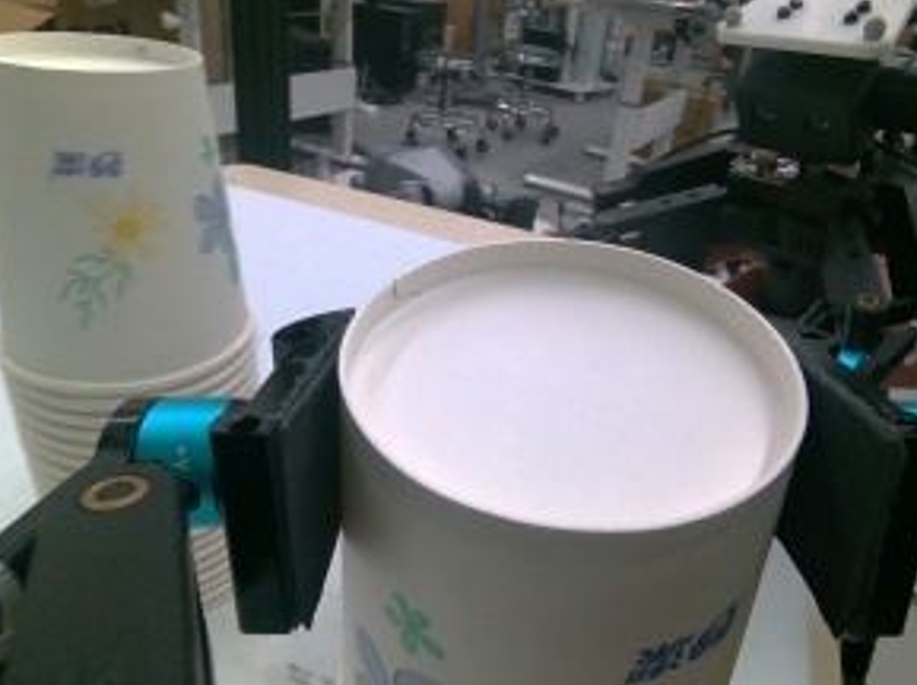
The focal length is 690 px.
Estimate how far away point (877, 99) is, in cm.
20.6
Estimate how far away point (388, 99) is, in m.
3.975
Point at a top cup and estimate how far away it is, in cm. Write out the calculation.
Location: (112, 255)
Edge pixels: (84, 36), (130, 378)
Size in pixels = √((130 − 84)² + (378 − 36)²) = 345 px
Actual size ≈ 9.1 cm
Distance = focal length × actual size ÷ size in pixels = 690 × 9.1 ÷ 345 = 18.2 cm
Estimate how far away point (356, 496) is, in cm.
8.3
